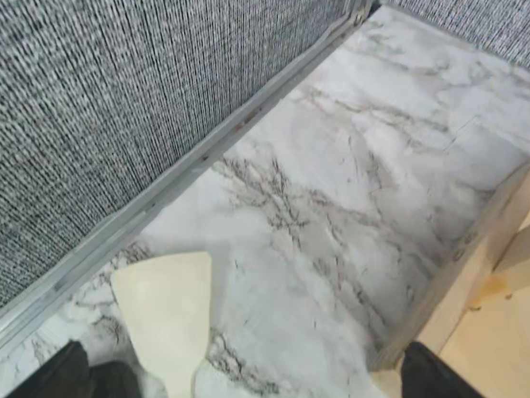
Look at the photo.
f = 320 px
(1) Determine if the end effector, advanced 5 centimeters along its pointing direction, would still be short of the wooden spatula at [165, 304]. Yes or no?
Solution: Yes.
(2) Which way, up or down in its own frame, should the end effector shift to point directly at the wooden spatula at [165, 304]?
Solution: down
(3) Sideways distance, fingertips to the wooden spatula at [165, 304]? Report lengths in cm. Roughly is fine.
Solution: left 5
